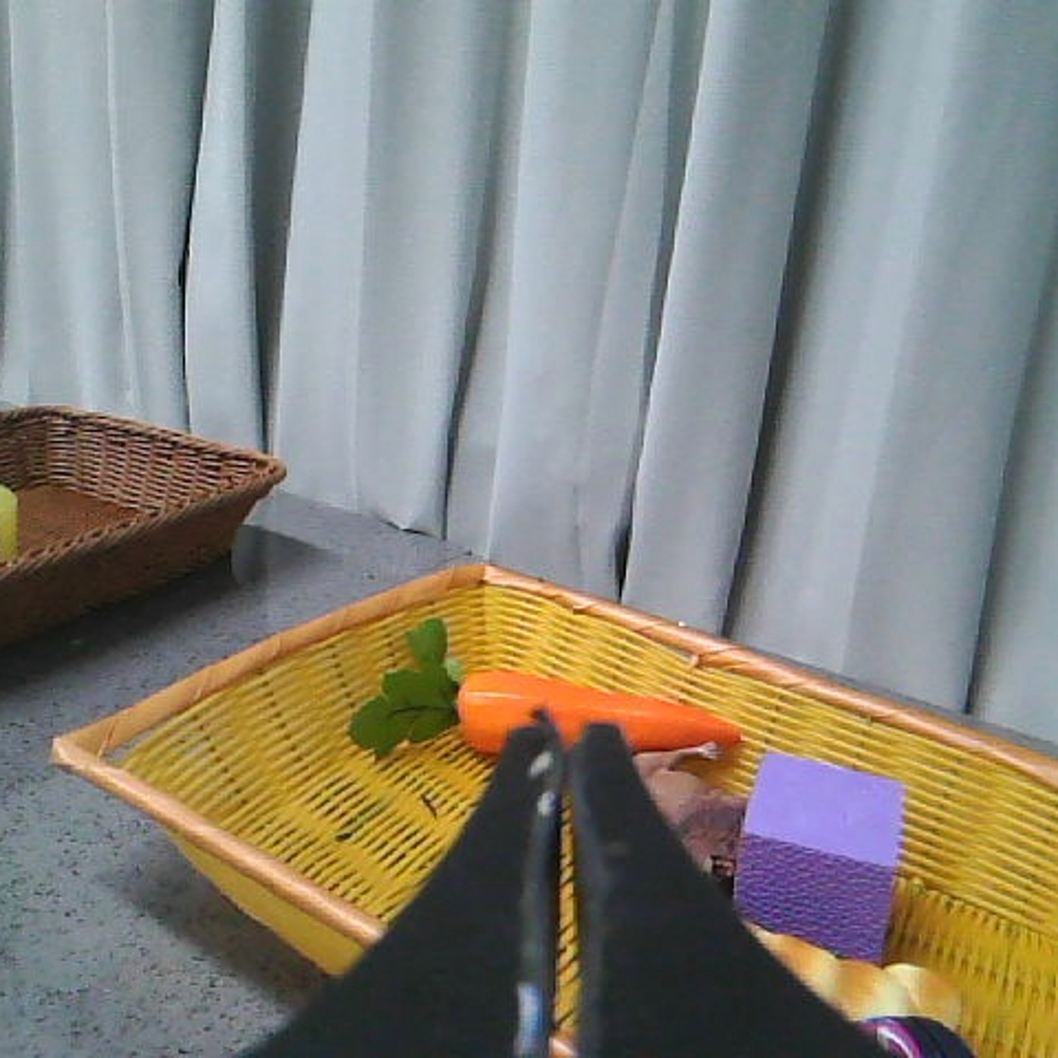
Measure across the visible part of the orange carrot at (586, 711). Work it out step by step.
Real size ≈ 12.3 cm
Endpoints: (459, 711), (706, 711)
Apparent size = 706 - 459 = 247 px
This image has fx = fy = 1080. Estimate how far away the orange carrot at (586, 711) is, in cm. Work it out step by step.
Depth = focal length · real size / apparent size = 1080 · 12.3 / 247 = 53.8 cm
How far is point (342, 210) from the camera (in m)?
0.811
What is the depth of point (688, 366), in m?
0.703
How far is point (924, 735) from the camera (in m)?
0.501
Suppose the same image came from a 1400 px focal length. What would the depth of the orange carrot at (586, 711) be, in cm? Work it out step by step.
Depth = focal length · real size / apparent size = 1400 · 12.3 / 247 = 69.7 cm
